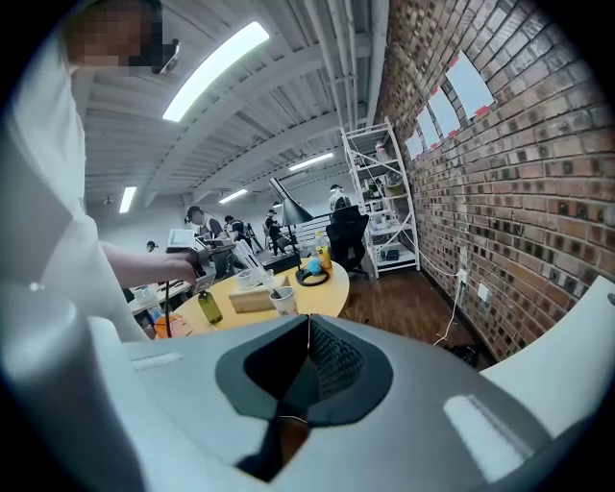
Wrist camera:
The front-to-back separation from the point at 294,166 back to the point at 227,192 is 0.85 metres.
The depth of the point at 323,144 exceeds that of the tan tissue box at 252,299 by 2.96 metres.
The point at 356,272 has a depth from the camera of 2.03 metres.
The camera sees the point at 197,174 at a depth of 3.07 metres.
Along the camera's viewing axis, the point at 189,156 is 2.20 metres out.
